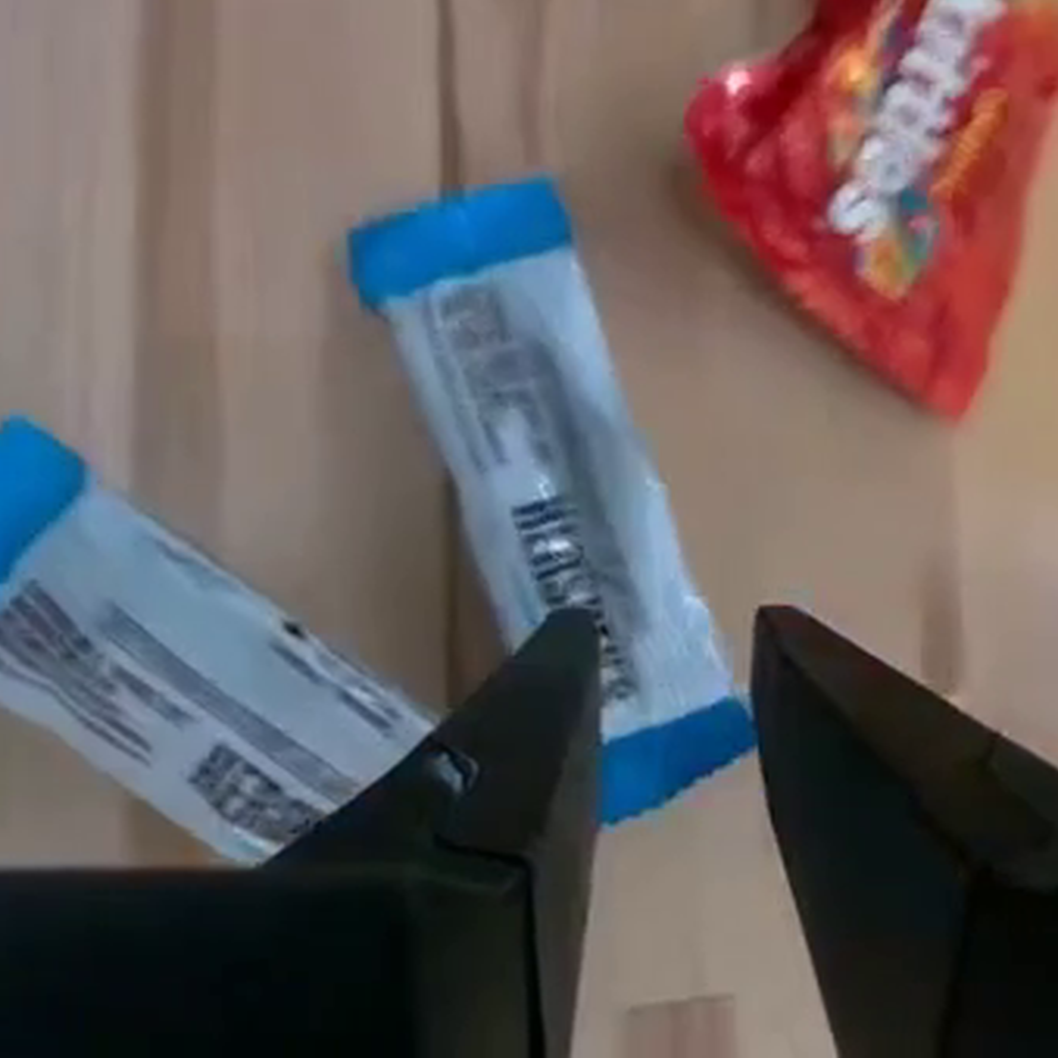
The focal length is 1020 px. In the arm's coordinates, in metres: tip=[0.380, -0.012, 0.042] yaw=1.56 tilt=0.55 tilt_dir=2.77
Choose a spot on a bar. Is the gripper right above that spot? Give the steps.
Bar: at (544, 497)
Spot straight below the gripper: (627, 657)
Error right in the image ≈ -0.012 m
Error up in the image ≈ 0.022 m
Image right, in the arm's axes = (cos(yaw), sin(yaw)) = (cos(1.56), sin(1.56)) = (0.011, 1.000)
Image up, in the arm's axes = (-sin(yaw), cos(yaw)) = (-1.000, 0.011)
Move = error right × image right + error up × image up = -0.012 × (0.011, 1.000) + 0.022 × (-1.000, 0.011) = (-0.022, -0.012) m
Goal = tip + move = (0.380, -0.012) + (-0.022, -0.012) = (0.358, -0.024) m
Distance to move = √((-0.022)² + (-0.012)²) = 0.025 m
Lined up (within 0.02 m)? 0.025 ≥ 0.02, so no
